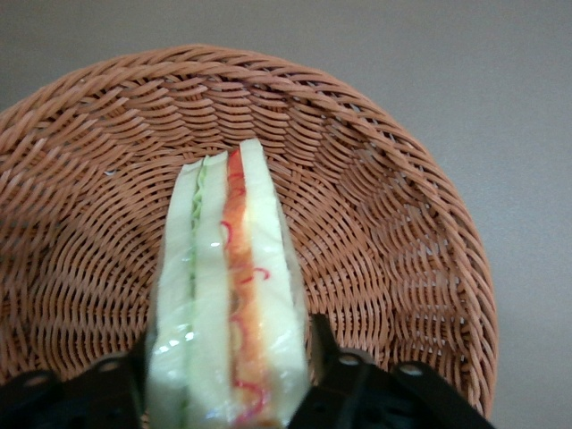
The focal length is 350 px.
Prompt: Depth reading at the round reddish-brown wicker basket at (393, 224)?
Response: 0.196 m

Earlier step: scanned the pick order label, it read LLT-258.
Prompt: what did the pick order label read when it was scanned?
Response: LLT-258

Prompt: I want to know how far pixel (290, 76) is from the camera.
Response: 0.167 m

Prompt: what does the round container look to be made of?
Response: woven wicker

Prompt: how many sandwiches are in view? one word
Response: one

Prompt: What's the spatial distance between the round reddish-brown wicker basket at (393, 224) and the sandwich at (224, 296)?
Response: 0.115 m

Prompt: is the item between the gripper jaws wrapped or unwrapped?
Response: wrapped in clear plastic

